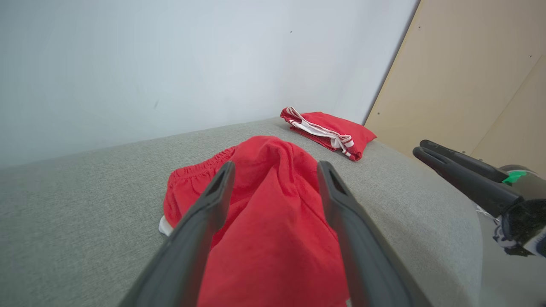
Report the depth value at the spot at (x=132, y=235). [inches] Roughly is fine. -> Approximately 7 inches.
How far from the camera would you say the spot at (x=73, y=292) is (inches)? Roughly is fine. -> Approximately 5 inches.
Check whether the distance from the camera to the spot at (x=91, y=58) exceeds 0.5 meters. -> No
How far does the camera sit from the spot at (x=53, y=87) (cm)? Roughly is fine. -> Approximately 31 centimeters.
